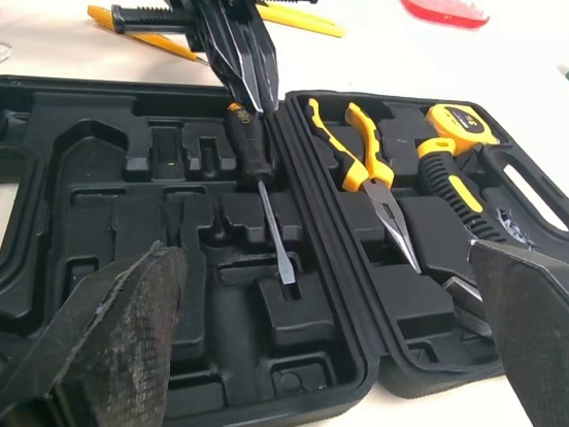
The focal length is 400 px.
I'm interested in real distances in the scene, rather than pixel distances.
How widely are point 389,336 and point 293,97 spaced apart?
19.5cm

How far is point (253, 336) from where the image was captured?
18.6 cm

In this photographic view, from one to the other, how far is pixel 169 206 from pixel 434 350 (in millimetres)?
159

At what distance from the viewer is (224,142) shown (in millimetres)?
270

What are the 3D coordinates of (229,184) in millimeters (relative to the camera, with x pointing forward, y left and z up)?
(257, 35, 19)

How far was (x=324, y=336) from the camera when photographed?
0.187m

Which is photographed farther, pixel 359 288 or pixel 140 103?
pixel 140 103

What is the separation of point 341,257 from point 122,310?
15.4 cm

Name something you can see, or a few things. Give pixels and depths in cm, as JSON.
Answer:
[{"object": "screwdriver", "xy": [261, 185], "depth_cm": 24.6}]

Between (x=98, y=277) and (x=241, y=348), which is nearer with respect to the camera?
(x=98, y=277)

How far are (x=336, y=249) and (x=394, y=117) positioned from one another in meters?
0.162

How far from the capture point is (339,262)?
0.206 m

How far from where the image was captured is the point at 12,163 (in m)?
0.226

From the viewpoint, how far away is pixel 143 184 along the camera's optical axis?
0.796ft

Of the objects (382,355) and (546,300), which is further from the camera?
(382,355)

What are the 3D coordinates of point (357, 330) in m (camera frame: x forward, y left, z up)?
(0.181, -0.033, -0.052)

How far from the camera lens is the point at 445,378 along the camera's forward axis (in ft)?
0.565

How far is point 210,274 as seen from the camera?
202 mm
